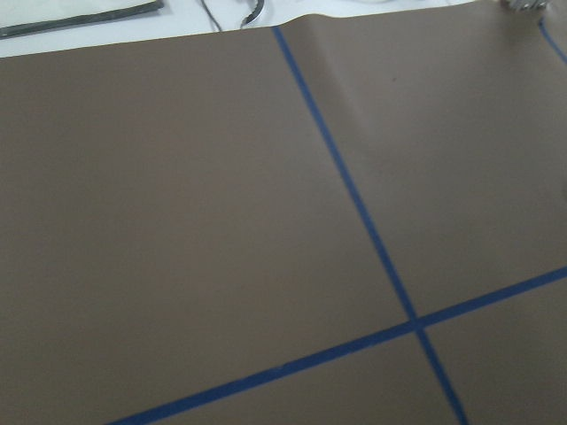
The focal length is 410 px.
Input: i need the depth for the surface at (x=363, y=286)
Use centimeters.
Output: I'd say 38.8 cm.
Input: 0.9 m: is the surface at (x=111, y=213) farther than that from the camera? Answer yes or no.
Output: No
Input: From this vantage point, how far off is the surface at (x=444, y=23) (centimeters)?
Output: Estimated at 57.8 cm.
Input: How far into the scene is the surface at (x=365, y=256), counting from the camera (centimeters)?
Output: The depth is 40.2 cm.
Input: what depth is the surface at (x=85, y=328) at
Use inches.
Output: That's 13.4 in.
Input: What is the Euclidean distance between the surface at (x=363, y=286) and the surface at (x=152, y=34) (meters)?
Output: Looks like 0.503 m.
